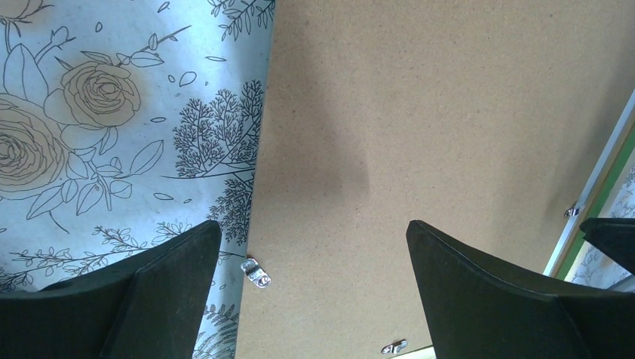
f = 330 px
What's the 3D distance the spot at pixel (54,128) to the spot at pixel (114,89)?
2.8 cm
Depth to the spot at pixel (444,240), please.
11.2 cm
How far is the spot at pixel (281,335) located from the spot at pixel (444,240)?
12.9 cm
what depth is the spot at pixel (54,128) at
12.9 cm
Relative to the camera, is the spot at pixel (295,171) farther off than the spot at pixel (241,346)? (Y/N)
N
what is the distance from camera to the spot at pixel (281,335) minus the distance to the spot at pixel (114,89)
6.3 cm
depth of the spot at pixel (12,225)
13.6 cm
